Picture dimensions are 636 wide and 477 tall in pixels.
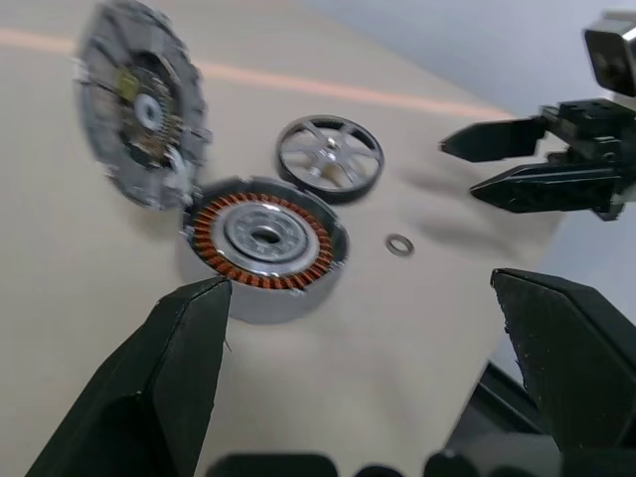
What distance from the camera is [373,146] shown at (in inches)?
10.82

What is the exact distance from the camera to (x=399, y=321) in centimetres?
20.8

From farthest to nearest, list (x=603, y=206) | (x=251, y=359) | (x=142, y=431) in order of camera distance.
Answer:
(x=603, y=206)
(x=251, y=359)
(x=142, y=431)

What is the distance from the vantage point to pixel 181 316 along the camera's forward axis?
7.5 cm

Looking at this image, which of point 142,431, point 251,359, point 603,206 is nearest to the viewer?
point 142,431

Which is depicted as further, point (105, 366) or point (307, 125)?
point (307, 125)

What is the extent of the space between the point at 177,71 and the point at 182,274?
0.303 ft

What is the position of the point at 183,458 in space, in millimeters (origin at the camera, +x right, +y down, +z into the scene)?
(-24, 39, 69)

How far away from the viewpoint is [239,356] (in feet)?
0.525

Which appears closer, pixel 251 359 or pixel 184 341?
pixel 184 341

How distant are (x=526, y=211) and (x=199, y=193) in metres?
0.182

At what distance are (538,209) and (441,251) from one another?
2.55 inches

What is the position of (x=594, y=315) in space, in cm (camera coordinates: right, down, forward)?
(5.0, 1.3, 7.1)

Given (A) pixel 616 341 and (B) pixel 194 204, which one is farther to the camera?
(B) pixel 194 204

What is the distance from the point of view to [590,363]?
6.8cm

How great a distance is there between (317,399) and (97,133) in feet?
0.420

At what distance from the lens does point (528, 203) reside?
220 mm

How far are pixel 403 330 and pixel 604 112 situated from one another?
0.184 m

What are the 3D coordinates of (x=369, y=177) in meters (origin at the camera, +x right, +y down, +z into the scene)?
(0.033, -0.042, 0.258)

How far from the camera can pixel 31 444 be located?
11.3 cm

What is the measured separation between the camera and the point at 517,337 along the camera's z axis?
0.302 feet

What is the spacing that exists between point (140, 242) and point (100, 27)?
0.325 ft

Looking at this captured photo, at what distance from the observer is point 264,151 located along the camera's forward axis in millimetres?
290
